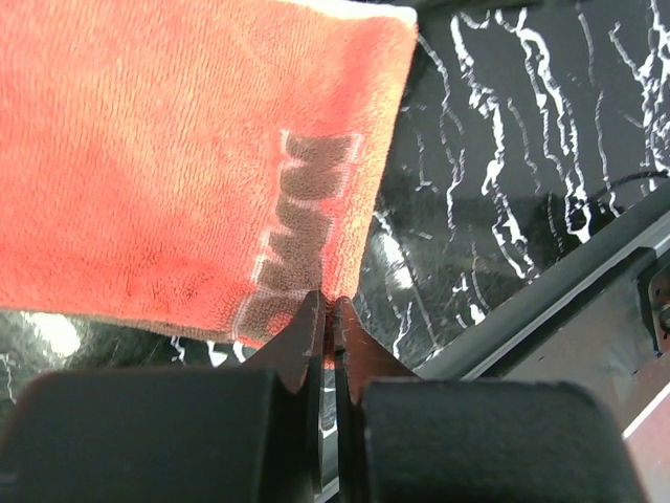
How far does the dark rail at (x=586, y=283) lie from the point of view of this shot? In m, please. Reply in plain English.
In camera coordinates, the dark rail at (x=586, y=283) has a depth of 0.295 m.
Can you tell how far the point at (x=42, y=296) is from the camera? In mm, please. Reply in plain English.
The distance between the lens and the point at (x=42, y=296) is 138 mm.
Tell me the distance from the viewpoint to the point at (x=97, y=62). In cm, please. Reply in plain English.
Seen from the camera, the point at (x=97, y=62) lies at a depth of 14.1 cm.
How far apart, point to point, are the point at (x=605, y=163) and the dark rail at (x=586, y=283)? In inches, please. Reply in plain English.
As the crow flies, the point at (x=605, y=163) to the dark rail at (x=586, y=283) is 3.3 in.
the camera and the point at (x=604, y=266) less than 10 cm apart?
No.
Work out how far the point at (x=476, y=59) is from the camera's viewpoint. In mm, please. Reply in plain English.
The estimated depth of the point at (x=476, y=59) from the camera is 222 mm.
